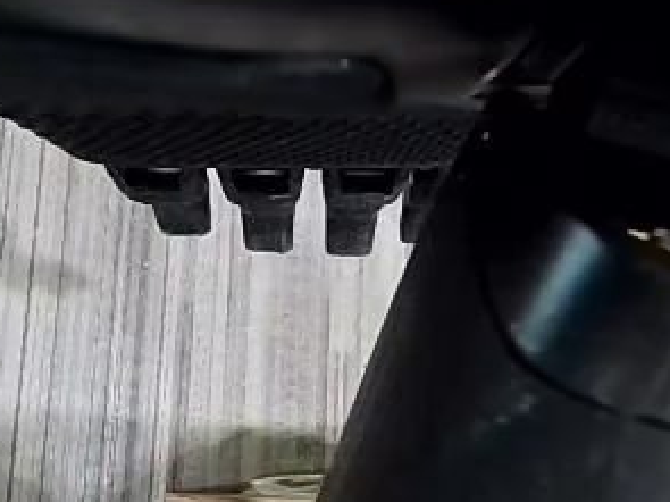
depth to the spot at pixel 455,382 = 0.069 meters
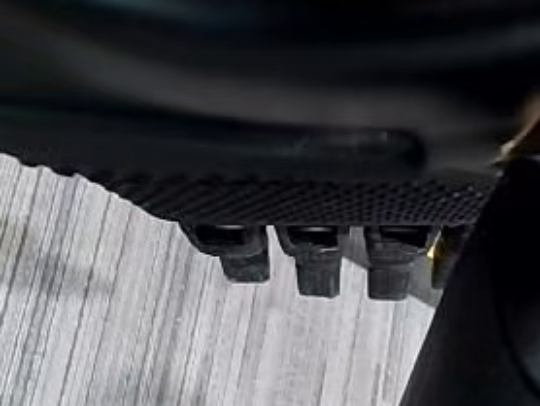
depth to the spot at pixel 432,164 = 0.069 meters
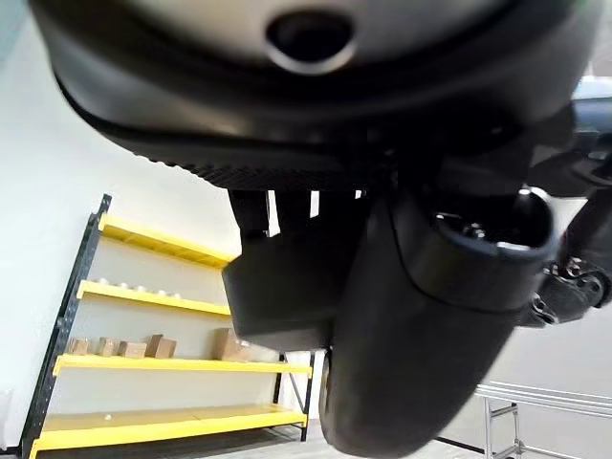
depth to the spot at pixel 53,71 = 0.049 meters
